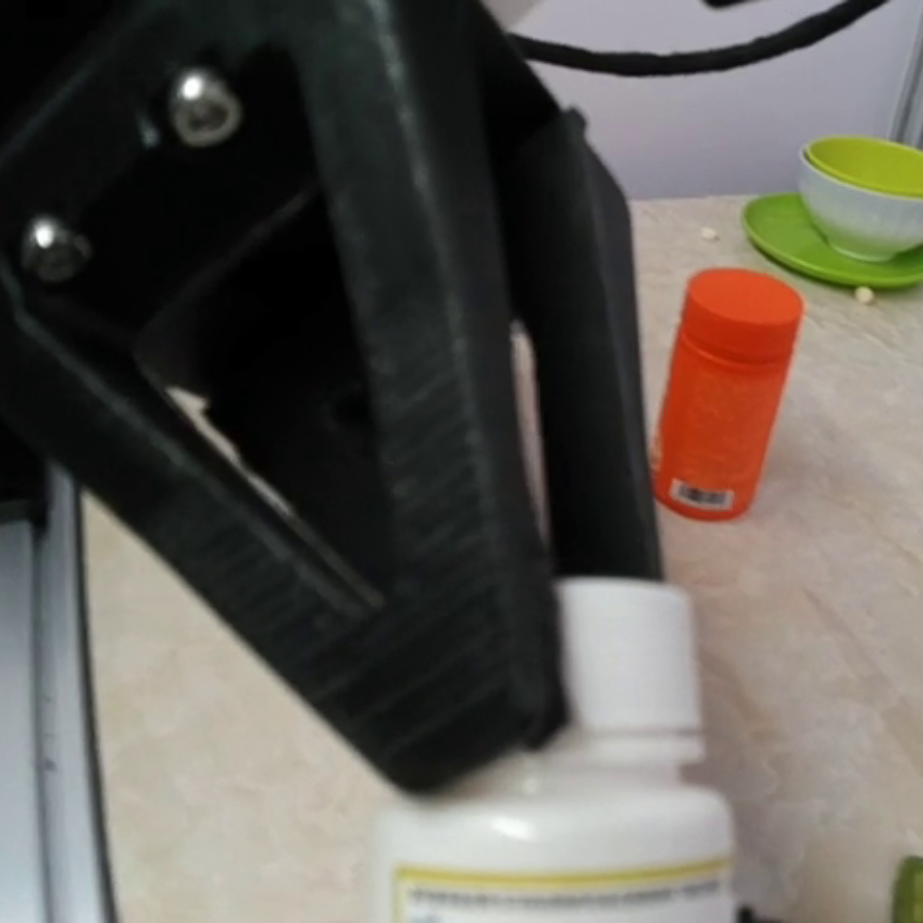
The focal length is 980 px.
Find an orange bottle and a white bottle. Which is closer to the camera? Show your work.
Orange bottle: pixel (727, 395), depth ≈ 41.0 cm
White bottle: pixel (568, 827), depth ≈ 7.2 cm
Depths: 7.2 < 41.0
Closer to the camera: white bottle
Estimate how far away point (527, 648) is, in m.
0.074
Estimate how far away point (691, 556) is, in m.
0.435
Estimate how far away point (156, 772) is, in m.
0.320
